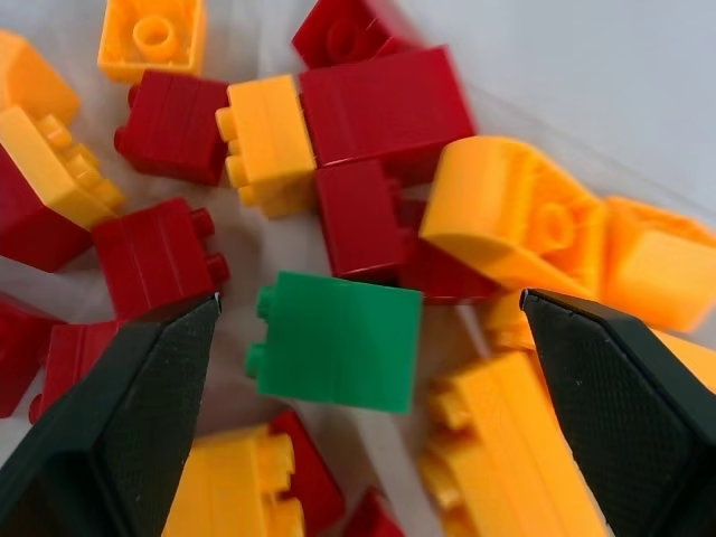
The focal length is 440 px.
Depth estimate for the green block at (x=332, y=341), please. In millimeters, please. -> About 103 millimeters
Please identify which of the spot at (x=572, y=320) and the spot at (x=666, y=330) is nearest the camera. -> The spot at (x=572, y=320)
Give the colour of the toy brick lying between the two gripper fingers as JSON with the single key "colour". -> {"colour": "green"}
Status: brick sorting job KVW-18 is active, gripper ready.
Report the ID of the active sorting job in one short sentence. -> The active sorting job is KVW-18.
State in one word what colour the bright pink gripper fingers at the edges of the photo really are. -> Black
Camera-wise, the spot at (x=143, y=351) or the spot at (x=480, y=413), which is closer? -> The spot at (x=143, y=351)
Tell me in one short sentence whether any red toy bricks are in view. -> Yes, there are several red toy bricks in view.
